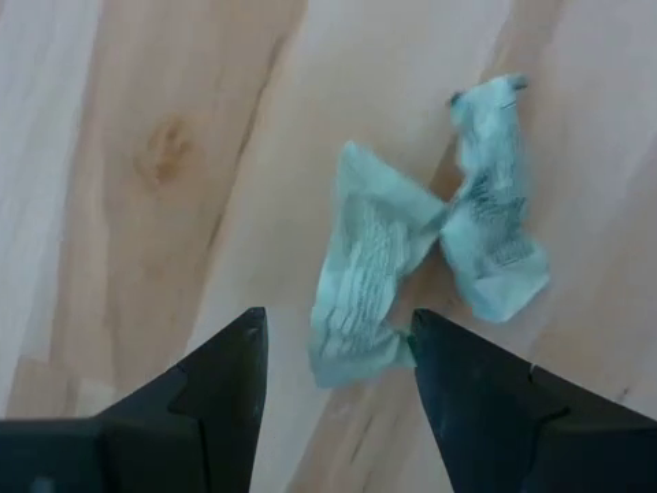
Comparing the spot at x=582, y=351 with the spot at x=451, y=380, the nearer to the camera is the spot at x=451, y=380.
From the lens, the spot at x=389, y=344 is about 110 mm away.
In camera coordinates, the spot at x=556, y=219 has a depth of 116 mm.
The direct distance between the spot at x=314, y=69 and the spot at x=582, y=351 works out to 105 mm.
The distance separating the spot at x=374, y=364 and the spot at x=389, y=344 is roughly 6 mm.
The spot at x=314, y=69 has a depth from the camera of 102 mm.
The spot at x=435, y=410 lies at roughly 92 mm from the camera.
